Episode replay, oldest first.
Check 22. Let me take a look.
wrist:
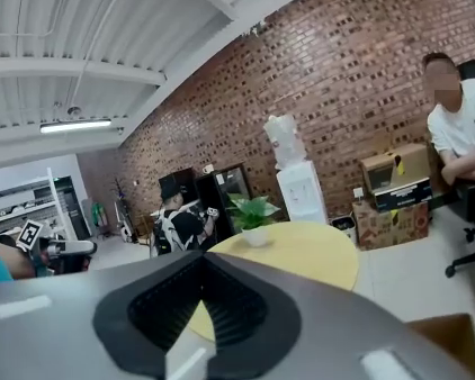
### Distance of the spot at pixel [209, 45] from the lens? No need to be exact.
Around 213 centimeters.

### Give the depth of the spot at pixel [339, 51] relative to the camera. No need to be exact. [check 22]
Around 153 centimeters.

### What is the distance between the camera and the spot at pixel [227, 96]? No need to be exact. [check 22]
Around 231 centimeters.

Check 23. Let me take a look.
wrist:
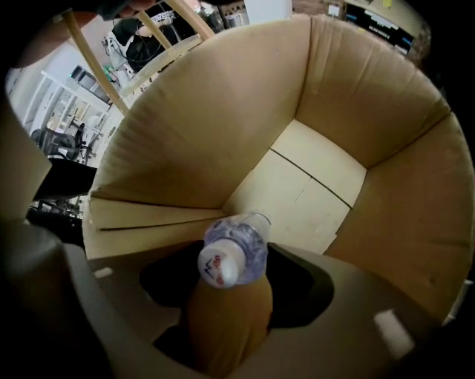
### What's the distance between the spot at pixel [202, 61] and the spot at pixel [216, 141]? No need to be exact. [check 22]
Around 138 centimeters.

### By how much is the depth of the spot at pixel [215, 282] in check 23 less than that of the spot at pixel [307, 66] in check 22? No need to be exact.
169 centimeters.

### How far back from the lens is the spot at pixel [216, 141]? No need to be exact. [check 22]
Around 260 centimeters.

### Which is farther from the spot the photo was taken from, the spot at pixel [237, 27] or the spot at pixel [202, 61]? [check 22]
The spot at pixel [202, 61].

